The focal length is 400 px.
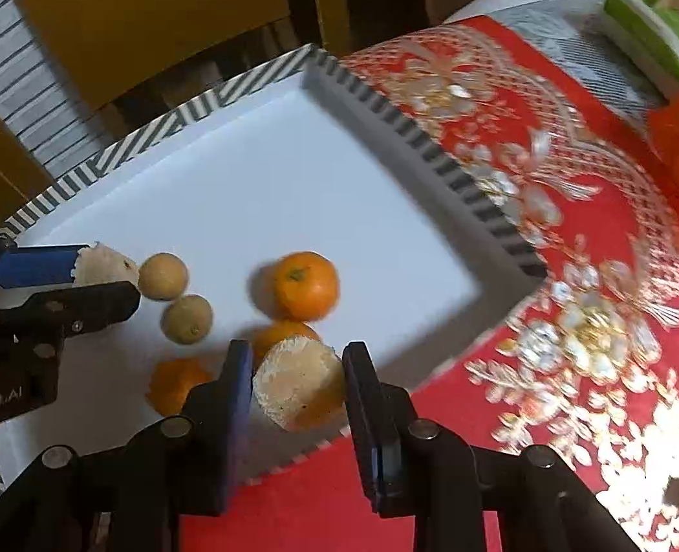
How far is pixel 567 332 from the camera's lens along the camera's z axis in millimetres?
192

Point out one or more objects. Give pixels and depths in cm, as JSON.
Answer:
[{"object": "similar pale chunk", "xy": [299, 384], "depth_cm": 11.1}]

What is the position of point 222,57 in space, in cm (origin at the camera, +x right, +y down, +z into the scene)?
(-24.1, -46.7, 73.0)

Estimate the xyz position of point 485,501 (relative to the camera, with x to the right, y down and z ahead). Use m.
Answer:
(0.032, 0.047, 0.070)

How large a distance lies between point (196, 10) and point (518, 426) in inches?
25.03

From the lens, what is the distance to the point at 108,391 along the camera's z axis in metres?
0.191

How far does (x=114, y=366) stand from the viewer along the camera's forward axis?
197mm

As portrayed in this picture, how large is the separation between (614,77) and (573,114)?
0.365 feet

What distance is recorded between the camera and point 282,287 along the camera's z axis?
0.182 m

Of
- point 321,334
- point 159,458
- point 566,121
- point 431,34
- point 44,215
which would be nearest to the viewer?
point 159,458

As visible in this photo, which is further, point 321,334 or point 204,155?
point 204,155

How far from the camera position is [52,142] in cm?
55.3

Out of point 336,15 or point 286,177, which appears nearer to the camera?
point 286,177

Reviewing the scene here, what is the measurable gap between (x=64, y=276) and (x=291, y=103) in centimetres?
19.8

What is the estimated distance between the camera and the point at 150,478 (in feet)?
0.197

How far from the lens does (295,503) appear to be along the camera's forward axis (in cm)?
16.7

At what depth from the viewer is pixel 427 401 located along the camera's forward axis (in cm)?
18.4

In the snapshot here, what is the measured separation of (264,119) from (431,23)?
0.559 m
